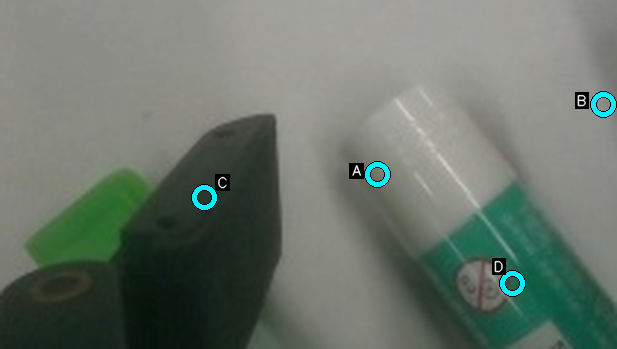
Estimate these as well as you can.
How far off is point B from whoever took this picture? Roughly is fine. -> 14 centimetres
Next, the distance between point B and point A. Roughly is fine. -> 6 centimetres
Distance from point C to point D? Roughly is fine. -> 6 centimetres
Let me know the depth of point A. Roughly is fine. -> 12 centimetres
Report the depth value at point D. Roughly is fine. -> 11 centimetres
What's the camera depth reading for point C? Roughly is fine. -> 8 centimetres
